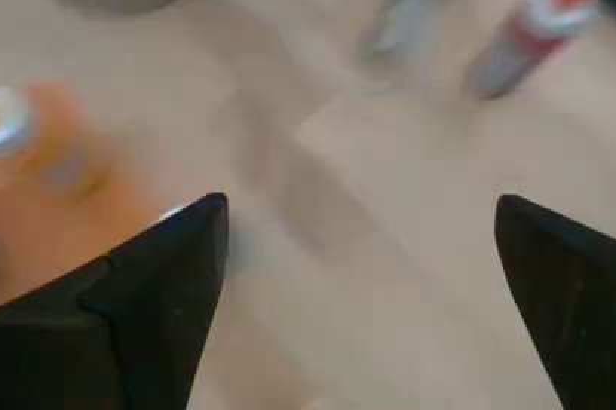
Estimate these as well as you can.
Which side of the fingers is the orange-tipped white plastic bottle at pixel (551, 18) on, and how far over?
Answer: right 11.0 cm
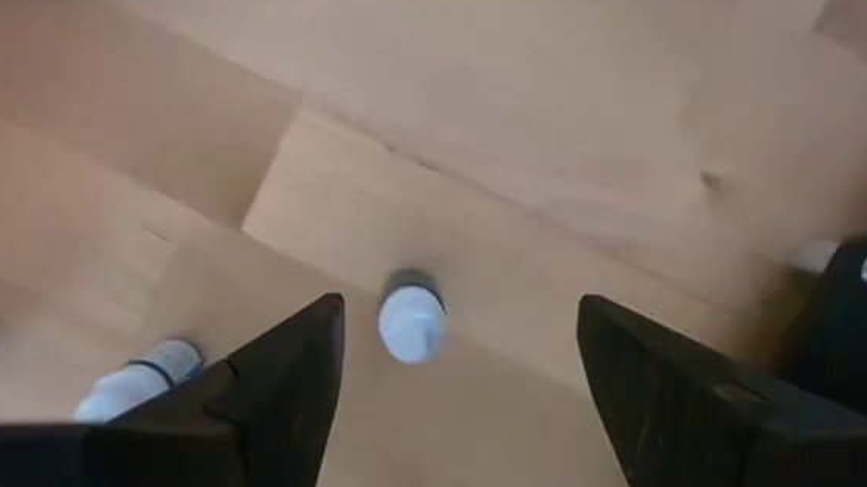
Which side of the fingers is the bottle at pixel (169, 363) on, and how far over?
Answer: left 8.6 cm
